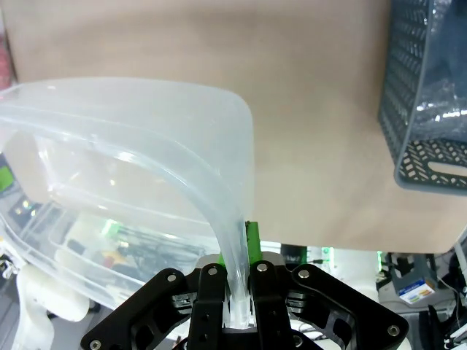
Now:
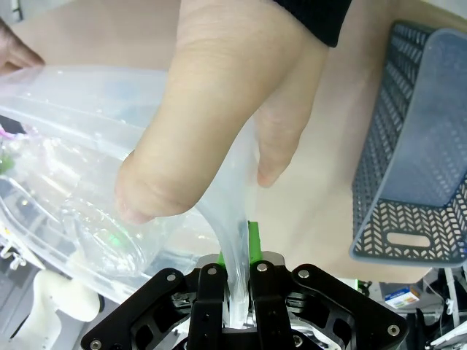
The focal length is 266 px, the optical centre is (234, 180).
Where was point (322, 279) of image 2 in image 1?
on the gripper
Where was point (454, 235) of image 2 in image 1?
out of view
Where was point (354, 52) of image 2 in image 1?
out of view
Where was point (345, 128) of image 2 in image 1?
[364, 42]
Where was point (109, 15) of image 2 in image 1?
out of view
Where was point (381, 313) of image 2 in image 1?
on the gripper
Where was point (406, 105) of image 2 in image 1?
out of view
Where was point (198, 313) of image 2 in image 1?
on the gripper
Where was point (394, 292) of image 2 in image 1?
[408, 285]
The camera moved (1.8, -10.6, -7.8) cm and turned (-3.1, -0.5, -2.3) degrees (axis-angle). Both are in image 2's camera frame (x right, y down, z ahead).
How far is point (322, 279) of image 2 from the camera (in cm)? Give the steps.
In image 1: it moves with the camera, so can't triangulate
Depth: about 10.0 cm
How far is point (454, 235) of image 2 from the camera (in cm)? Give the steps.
In image 1: out of view, so can't triangulate
Depth: about 31.8 cm
